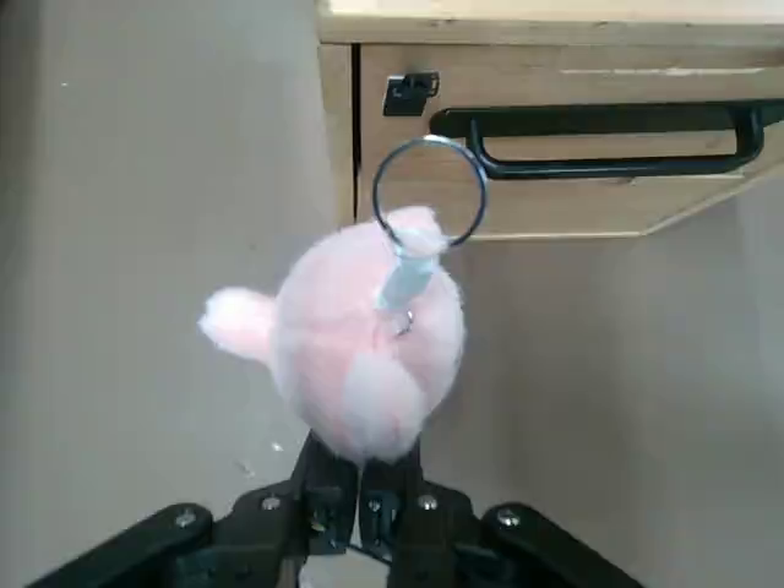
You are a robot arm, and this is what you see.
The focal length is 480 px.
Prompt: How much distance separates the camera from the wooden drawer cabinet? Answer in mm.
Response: 218

